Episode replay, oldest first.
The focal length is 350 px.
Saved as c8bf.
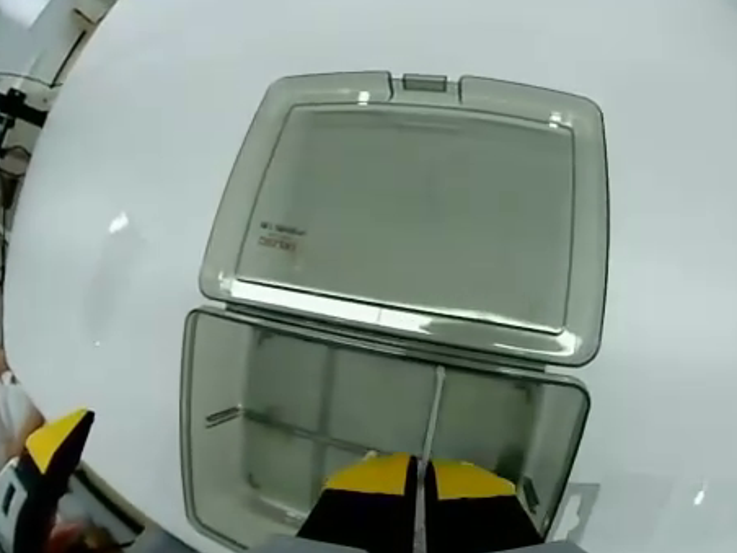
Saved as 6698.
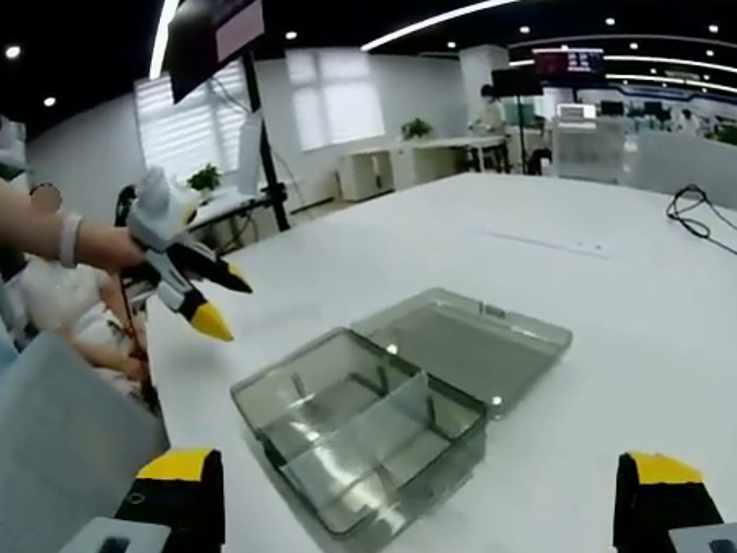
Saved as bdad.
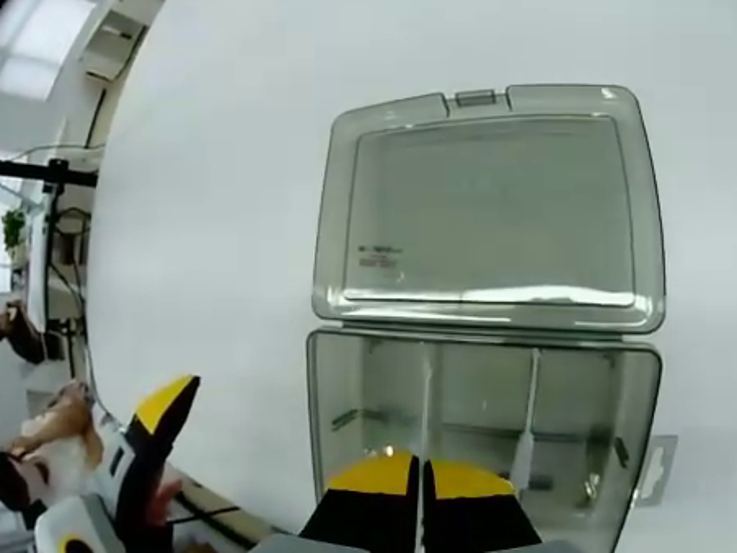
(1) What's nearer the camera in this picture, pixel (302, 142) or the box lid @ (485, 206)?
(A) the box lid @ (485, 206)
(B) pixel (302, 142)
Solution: (A) the box lid @ (485, 206)
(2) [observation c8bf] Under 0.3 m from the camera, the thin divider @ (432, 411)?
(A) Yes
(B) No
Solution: (A) Yes
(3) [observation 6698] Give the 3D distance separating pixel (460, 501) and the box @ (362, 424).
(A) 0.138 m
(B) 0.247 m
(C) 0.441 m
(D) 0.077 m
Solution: (D) 0.077 m
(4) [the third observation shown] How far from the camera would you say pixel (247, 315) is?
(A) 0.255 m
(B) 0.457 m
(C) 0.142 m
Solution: (A) 0.255 m
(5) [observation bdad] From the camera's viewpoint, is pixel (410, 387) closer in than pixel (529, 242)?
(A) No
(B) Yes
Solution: (A) No
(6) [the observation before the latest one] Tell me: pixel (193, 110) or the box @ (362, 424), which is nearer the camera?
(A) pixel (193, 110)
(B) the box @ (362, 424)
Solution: (B) the box @ (362, 424)
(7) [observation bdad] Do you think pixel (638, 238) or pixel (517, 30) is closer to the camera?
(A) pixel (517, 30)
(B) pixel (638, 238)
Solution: (B) pixel (638, 238)
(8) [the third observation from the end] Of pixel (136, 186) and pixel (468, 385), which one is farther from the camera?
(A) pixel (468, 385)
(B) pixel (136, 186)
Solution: (B) pixel (136, 186)
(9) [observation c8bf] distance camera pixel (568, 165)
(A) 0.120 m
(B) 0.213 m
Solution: (A) 0.120 m
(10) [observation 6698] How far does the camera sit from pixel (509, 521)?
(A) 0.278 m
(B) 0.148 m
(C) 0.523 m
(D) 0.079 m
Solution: (B) 0.148 m
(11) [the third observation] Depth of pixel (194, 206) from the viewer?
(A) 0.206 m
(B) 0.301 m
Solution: (B) 0.301 m
